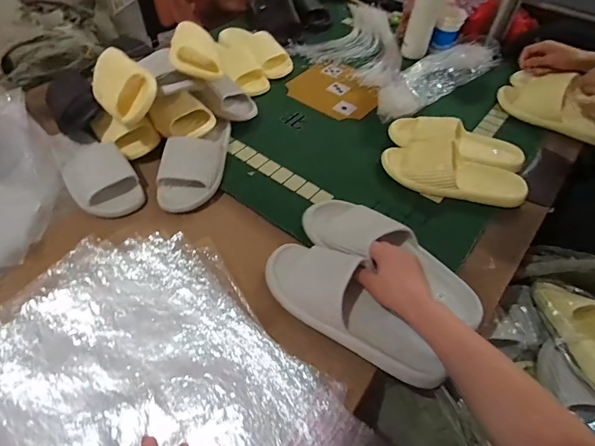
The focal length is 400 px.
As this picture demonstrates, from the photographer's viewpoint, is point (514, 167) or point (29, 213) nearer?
point (29, 213)

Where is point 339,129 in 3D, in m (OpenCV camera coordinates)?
(0.087, -0.200, 0.855)

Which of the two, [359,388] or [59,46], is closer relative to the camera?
[359,388]

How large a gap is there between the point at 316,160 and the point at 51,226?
49.2 centimetres

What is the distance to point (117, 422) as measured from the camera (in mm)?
458

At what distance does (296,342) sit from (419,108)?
582 mm

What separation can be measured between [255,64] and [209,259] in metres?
0.57

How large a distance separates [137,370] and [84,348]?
0.08m

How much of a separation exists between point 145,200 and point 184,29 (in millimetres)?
321

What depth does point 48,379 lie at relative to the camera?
472mm

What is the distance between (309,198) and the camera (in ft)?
2.40

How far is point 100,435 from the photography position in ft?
1.47

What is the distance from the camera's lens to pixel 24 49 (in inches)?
34.66

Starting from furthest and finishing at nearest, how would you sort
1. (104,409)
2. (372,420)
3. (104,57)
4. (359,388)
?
(104,57), (372,420), (359,388), (104,409)

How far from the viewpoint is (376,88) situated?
3.084ft

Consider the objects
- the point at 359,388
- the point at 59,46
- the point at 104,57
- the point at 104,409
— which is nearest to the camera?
the point at 104,409

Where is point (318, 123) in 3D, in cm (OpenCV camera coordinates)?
(4.3, -21.7, 86.9)

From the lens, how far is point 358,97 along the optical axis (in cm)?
94.2

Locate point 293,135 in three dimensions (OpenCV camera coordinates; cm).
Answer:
(-1.1, -18.7, 84.5)

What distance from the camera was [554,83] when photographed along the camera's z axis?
94.9 cm

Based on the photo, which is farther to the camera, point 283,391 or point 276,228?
point 276,228

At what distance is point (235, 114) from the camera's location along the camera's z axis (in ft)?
2.67

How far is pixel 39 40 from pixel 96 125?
0.34 meters
